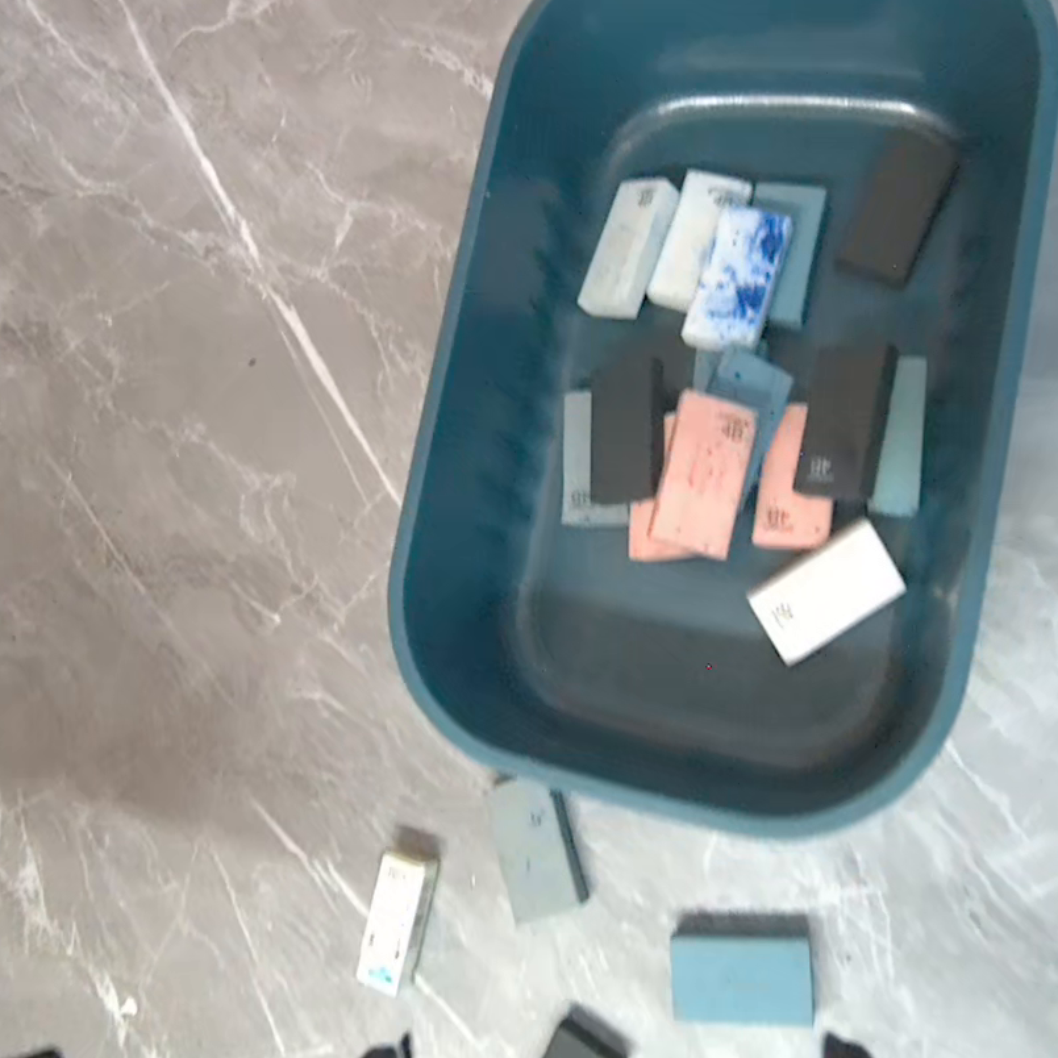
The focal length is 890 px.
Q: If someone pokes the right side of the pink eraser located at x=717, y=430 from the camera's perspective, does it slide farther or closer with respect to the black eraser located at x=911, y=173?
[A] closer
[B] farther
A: B
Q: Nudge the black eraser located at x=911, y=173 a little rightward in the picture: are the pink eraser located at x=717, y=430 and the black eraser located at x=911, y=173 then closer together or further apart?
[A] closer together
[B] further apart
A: B
